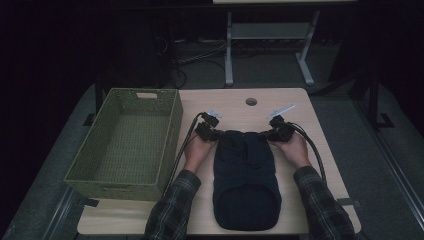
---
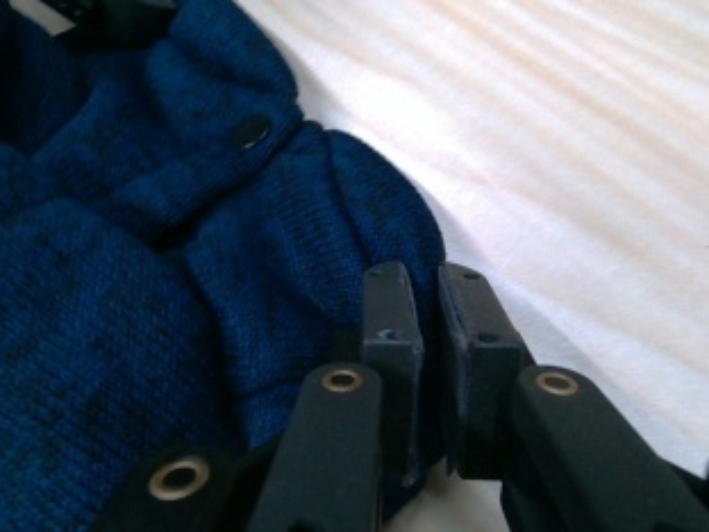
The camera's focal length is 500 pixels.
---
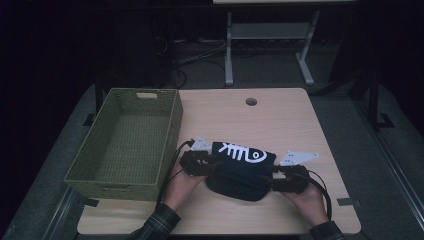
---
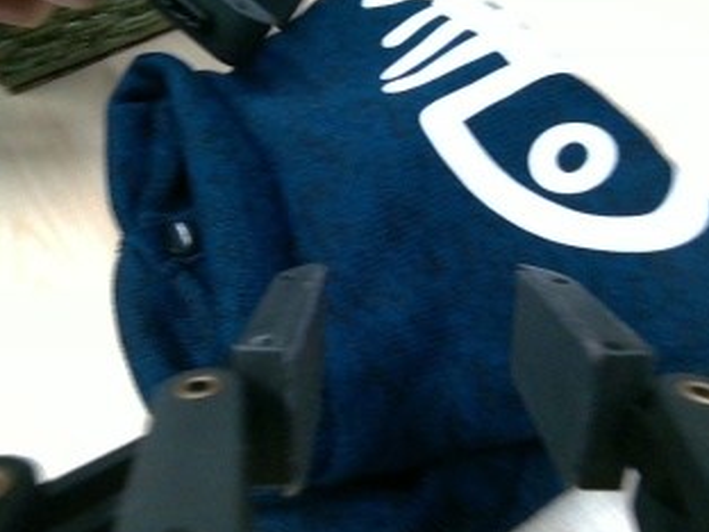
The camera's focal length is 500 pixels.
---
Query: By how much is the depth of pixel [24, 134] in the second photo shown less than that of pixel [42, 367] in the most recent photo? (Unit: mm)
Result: 68 mm.
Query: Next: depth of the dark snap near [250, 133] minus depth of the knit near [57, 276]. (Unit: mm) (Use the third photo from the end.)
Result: 32 mm.
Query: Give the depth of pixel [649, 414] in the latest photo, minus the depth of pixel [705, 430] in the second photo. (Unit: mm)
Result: -40 mm.
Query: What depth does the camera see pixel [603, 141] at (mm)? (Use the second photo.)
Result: 134 mm.
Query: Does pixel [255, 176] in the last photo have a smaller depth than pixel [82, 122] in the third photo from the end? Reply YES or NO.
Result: NO.
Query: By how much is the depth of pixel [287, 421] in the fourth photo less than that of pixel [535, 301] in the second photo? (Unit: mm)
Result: 49 mm.
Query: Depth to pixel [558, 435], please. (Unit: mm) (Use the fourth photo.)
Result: 76 mm.
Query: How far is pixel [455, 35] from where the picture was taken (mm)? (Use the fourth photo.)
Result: 178 mm.
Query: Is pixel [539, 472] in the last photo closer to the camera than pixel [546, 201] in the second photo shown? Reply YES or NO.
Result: YES.
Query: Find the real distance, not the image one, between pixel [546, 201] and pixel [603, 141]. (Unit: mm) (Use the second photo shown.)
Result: 25 mm.
